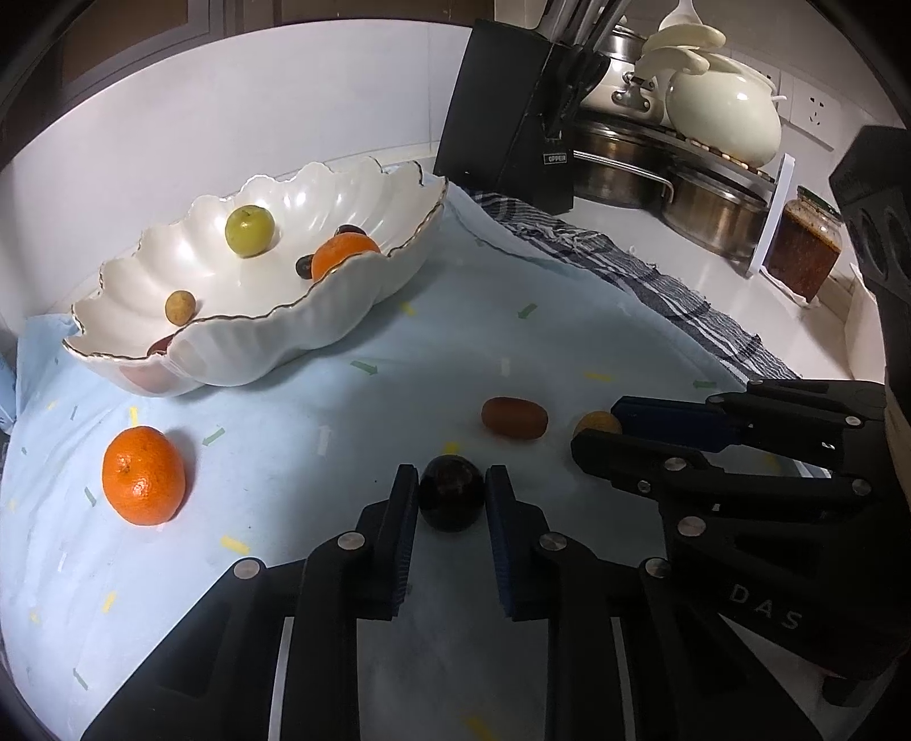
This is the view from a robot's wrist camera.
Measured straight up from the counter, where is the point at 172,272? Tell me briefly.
Measured up from the counter, the point at 172,272 is at 2.5 cm.
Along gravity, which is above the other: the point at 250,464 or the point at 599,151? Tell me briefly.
Of the point at 250,464 and the point at 599,151, the point at 599,151 is higher.
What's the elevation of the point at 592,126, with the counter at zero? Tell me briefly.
Relative to the counter, the height of the point at 592,126 is 9.7 cm.
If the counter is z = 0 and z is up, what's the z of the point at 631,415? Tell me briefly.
Relative to the counter, the height of the point at 631,415 is 1.8 cm.
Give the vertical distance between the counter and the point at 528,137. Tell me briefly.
Measured up from the counter, the point at 528,137 is at 8.1 cm.
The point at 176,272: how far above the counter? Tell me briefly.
Relative to the counter, the height of the point at 176,272 is 2.3 cm.
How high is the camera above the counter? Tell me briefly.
The camera is 12.6 cm above the counter.
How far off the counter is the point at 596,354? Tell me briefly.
Relative to the counter, the height of the point at 596,354 is 0.0 cm.
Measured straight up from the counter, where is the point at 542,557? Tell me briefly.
Relative to the counter, the height of the point at 542,557 is 4.5 cm.
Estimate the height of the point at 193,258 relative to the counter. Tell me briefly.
The point at 193,258 is 2.4 cm above the counter.
